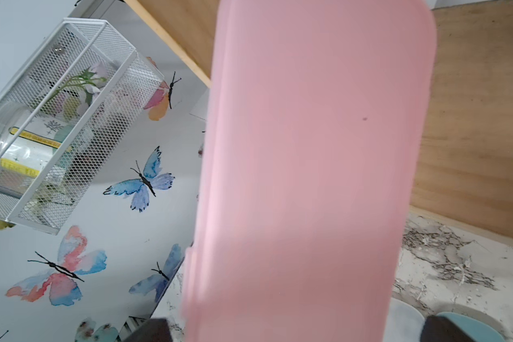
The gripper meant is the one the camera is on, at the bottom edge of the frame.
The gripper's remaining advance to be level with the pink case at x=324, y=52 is 0.021m.
